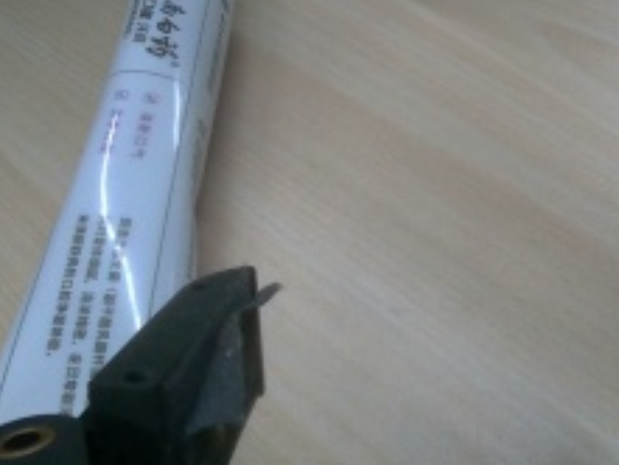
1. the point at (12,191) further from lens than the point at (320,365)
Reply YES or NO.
YES.
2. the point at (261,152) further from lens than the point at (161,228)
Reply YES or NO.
YES.
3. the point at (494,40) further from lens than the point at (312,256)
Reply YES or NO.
YES.
